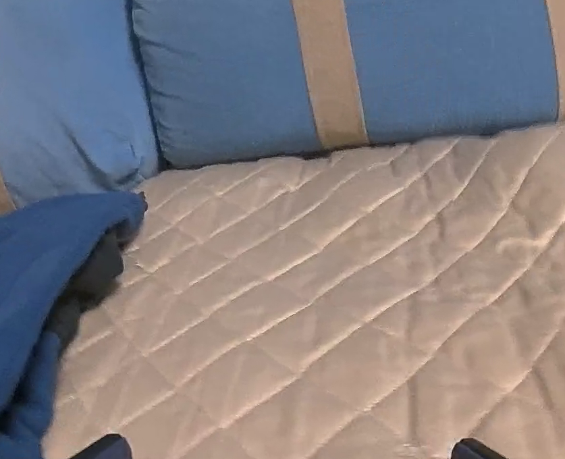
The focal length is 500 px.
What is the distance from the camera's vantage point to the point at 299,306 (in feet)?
0.92

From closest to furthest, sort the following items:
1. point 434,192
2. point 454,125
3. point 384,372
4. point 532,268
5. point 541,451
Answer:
1. point 541,451
2. point 384,372
3. point 532,268
4. point 434,192
5. point 454,125

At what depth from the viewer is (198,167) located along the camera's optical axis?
499 millimetres

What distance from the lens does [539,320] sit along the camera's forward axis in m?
0.22

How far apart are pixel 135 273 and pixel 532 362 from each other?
0.897ft

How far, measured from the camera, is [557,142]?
1.162 feet

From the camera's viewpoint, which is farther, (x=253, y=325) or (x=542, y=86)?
(x=542, y=86)

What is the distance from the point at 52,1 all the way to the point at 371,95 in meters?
0.34

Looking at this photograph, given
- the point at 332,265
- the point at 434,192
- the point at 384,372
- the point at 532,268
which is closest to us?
the point at 384,372

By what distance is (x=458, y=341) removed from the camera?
22.3 cm

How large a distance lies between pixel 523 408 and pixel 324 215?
0.700 ft

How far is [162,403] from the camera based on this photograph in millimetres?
235

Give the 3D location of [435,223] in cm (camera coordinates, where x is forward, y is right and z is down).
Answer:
(32.2, 9.9, -0.6)

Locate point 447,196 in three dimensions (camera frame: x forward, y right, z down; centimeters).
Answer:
(34.7, 11.6, -2.6)

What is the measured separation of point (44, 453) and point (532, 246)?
29.7 centimetres

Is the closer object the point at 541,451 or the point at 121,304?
the point at 541,451

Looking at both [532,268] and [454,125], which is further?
[454,125]

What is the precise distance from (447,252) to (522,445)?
0.14 meters

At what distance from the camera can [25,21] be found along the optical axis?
45.7cm

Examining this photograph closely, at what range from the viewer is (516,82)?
1.261ft

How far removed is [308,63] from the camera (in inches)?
16.47

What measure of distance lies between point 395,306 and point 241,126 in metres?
0.26

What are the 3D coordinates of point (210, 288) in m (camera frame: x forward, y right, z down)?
(0.318, -0.045, 0.037)
